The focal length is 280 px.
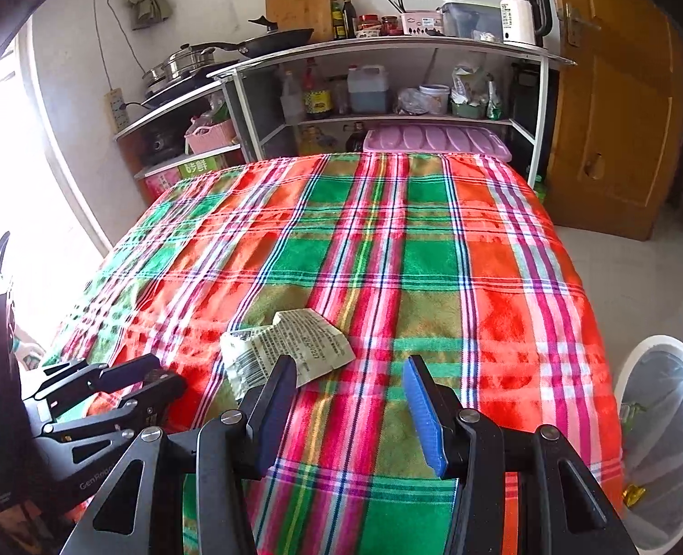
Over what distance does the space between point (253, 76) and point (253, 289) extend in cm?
102.0

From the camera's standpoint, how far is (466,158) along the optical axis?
32.7 cm

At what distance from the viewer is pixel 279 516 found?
10.2 centimetres

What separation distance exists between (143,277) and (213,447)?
282 millimetres

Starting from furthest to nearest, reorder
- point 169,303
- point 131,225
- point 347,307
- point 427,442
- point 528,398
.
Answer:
point 131,225 > point 169,303 > point 347,307 > point 528,398 > point 427,442

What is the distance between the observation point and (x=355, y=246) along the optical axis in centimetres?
23.7

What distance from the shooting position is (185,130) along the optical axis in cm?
97.8

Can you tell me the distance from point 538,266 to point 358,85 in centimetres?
105.7

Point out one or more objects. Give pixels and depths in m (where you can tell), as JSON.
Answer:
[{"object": "pale green packet", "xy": [295, 342], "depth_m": 0.163}, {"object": "wooden door", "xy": [615, 123]}, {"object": "white bin", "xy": [669, 443]}]

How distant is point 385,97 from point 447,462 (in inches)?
46.63

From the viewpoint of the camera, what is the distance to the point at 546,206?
91.8 centimetres

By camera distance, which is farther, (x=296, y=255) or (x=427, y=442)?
(x=296, y=255)

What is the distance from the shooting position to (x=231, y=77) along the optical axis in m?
0.717

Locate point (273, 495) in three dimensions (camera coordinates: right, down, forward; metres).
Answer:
(-0.036, 0.112, 0.111)

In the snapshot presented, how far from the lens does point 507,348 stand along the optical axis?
146 mm

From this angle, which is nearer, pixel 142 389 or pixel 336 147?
pixel 142 389

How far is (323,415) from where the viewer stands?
0.459 feet

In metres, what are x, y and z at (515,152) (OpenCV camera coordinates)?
(0.724, -0.538, 0.938)
